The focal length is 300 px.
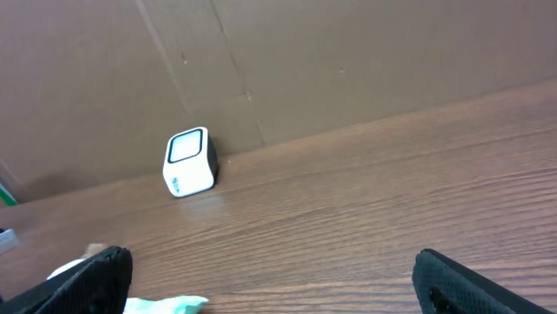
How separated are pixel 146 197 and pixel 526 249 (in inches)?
23.97

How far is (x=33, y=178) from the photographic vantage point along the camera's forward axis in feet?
2.699

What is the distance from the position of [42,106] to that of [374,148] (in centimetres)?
76.6

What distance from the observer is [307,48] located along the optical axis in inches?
21.64

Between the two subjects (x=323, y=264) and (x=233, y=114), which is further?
(x=233, y=114)

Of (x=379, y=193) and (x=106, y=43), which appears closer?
(x=379, y=193)

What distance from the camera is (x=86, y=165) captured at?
0.770 meters

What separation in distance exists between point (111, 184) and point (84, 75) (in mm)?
274

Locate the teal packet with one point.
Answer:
[164, 308]

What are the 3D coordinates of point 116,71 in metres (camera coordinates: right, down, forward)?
(-0.350, -0.184, 0.624)

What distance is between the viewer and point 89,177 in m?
0.791

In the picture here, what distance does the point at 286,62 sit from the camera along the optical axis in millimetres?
567

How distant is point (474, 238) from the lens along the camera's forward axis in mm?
294

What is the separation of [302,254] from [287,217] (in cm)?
7.5

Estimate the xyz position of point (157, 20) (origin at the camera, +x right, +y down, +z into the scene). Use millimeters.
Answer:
(-233, -263, 560)

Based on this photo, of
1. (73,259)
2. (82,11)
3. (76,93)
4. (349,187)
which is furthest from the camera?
(76,93)

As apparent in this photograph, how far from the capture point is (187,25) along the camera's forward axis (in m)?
0.558

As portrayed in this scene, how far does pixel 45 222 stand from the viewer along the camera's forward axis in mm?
664
